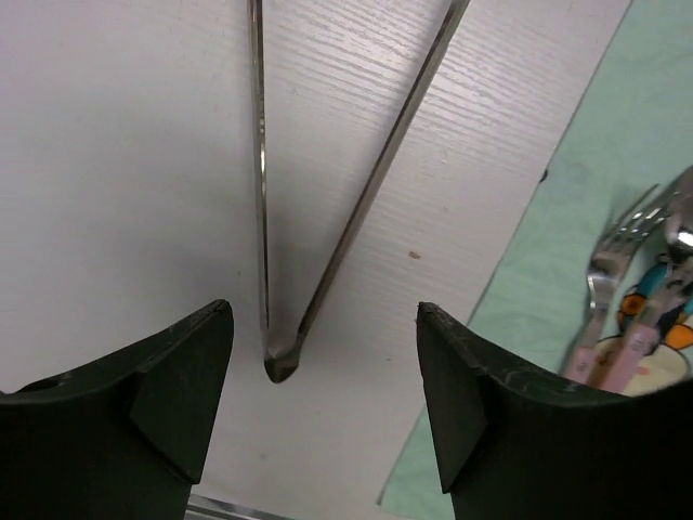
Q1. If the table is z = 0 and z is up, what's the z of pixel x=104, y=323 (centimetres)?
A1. 0.0 centimetres

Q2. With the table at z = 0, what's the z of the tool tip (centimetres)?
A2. 9.0 centimetres

